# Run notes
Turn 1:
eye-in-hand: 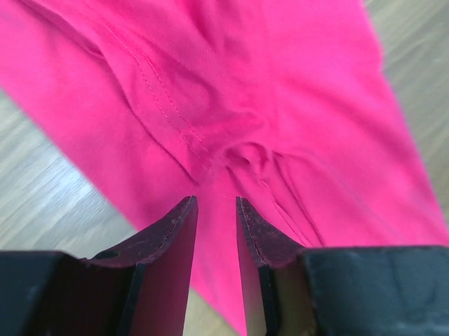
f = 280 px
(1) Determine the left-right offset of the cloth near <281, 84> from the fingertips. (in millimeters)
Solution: Right: 44mm
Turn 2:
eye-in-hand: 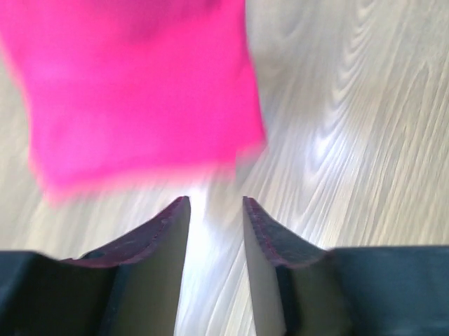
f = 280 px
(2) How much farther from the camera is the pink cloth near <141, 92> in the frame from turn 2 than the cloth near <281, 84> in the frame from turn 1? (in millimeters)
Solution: 82mm
